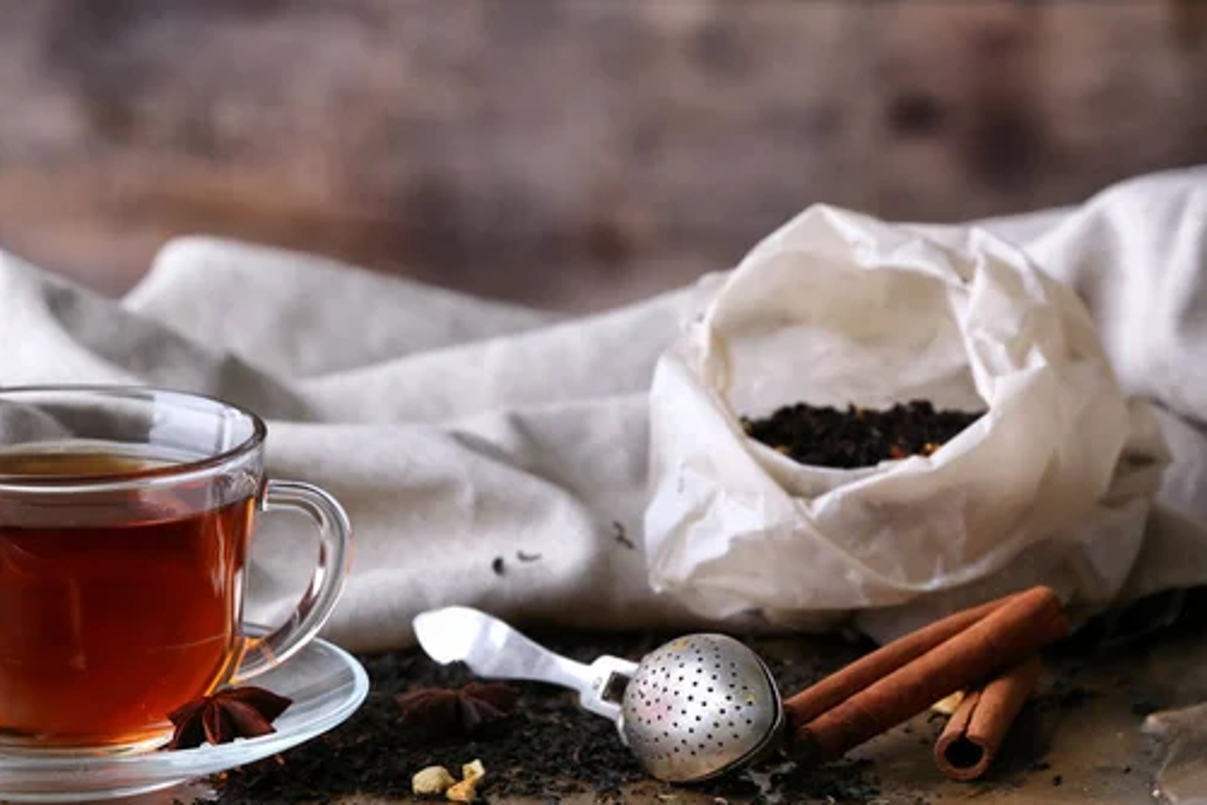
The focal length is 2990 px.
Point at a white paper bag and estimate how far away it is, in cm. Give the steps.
Position in the image: (907, 509)
Opposite edges: (651, 432), (1157, 437)
Apparent size = sqrt((1157 - 651)^2 + (437 - 432)^2) = 506 px
True size ≈ 13.5 cm
Distance from the camera = focal length * true size / apparent size = 2990 * 13.5 / 506 = 79.8 cm
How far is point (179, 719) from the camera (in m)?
0.67
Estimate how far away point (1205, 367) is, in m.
0.88
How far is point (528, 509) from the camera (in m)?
0.83
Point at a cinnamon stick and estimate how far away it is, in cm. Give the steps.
Position in the image: (935, 676)
Opposite edges: (793, 753), (1061, 606)
Apparent size = sqrt((1061 - 793)^2 + (753 - 606)^2) = 306 px
True size ≈ 7.2 cm
Distance from the camera = focal length * true size / apparent size = 2990 * 7.2 / 306 = 70.4 cm
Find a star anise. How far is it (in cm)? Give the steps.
Position in the image: (227, 717)
Opposite edges: (174, 729), (292, 702)
Apparent size = sqrt((292 - 174)^2 + (729 - 702)^2) = 121 px
True size ≈ 2.7 cm
Distance from the camera = focal length * true size / apparent size = 2990 * 2.7 / 121 = 66.7 cm
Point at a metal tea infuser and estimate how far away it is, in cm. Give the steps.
Position in the image: (642, 697)
Opposite edges: (415, 625), (781, 731)
Apparent size = sqrt((781 - 415)^2 + (731 - 625)^2) = 381 px
True size ≈ 8.6 cm
Distance from the camera = focal length * true size / apparent size = 2990 * 8.6 / 381 = 67.5 cm
